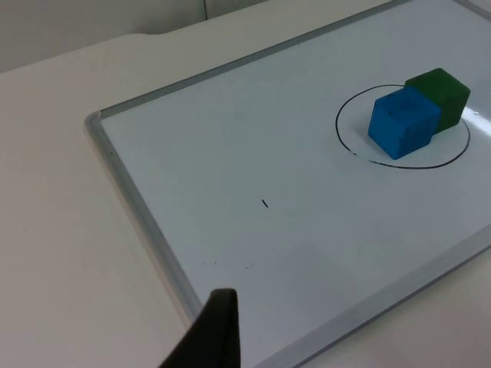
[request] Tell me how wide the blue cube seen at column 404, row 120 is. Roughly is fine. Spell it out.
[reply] seventy-four millimetres
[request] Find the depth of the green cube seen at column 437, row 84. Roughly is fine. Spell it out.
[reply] five hundred fifteen millimetres
